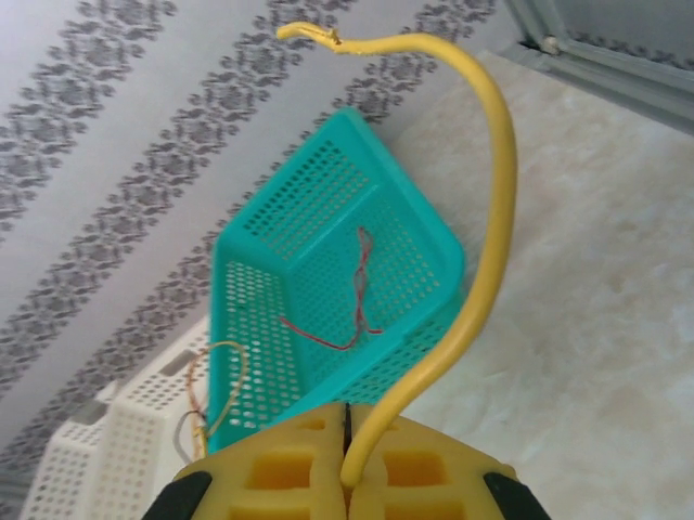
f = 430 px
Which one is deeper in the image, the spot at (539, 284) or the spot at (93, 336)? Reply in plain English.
For the spot at (93, 336) versus the spot at (539, 284), the deeper object is the spot at (93, 336).

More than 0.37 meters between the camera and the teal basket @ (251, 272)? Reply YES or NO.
YES

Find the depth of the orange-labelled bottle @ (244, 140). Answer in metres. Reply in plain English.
I'd need a view that shows the orange-labelled bottle, and this one doesn't.

